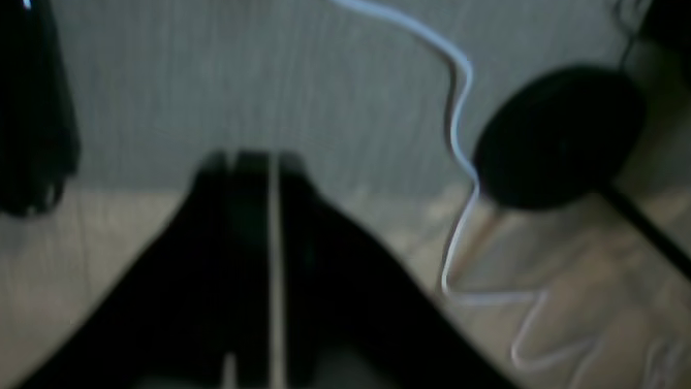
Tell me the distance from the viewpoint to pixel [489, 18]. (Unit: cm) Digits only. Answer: 68.3
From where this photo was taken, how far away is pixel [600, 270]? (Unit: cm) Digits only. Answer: 103.2
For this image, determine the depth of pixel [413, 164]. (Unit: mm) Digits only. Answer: 771
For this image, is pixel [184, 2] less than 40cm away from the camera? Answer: nope
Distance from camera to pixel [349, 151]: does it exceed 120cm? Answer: nope
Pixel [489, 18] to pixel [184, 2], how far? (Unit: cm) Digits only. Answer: 34.1
